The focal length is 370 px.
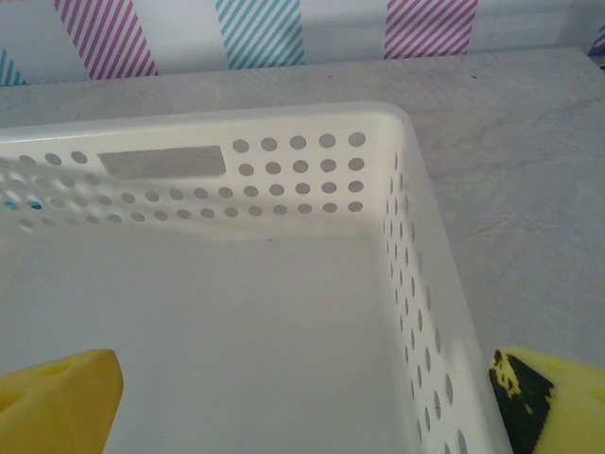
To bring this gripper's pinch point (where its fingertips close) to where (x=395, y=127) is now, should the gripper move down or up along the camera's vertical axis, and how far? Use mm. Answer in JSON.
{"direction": "up", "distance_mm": 82}

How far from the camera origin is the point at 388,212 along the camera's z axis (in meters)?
0.19

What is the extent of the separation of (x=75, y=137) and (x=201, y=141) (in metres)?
0.07

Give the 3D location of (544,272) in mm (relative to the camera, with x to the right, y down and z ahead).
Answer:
(135, 24, 202)

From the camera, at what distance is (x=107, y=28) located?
0.40 metres

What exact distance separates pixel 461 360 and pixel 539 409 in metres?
0.02

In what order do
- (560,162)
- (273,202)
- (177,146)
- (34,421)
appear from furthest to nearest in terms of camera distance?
(560,162) > (273,202) > (177,146) > (34,421)

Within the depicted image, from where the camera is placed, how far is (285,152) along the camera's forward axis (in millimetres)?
190

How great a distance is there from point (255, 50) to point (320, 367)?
35.6cm

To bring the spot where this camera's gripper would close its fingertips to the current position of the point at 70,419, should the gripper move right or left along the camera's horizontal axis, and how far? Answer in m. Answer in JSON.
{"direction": "left", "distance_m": 0.048}

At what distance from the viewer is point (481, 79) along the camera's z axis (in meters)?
0.34

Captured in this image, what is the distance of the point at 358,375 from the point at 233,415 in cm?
6.0

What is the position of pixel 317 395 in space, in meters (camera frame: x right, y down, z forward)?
(0.009, 0.076, 0.168)

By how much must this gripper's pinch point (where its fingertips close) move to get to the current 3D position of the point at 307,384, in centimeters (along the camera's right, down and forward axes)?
(0.3, 3.7, 7.9)

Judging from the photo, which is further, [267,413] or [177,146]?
[177,146]

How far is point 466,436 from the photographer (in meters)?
0.10

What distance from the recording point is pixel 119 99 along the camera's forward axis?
38.7 cm

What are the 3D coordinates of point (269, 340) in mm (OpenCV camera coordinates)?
(-14, 57, 188)

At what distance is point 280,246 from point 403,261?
0.280ft

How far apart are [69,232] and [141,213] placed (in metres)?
0.06

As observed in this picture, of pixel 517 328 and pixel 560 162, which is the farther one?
pixel 560 162

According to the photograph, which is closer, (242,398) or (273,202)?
(242,398)

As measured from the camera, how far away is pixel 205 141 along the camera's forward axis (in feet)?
0.62

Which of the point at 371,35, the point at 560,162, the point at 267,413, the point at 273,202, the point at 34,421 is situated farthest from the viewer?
the point at 371,35

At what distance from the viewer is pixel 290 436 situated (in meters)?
0.16

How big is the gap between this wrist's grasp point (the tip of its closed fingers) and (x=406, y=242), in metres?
0.08

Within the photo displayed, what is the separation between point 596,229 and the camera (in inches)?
8.58
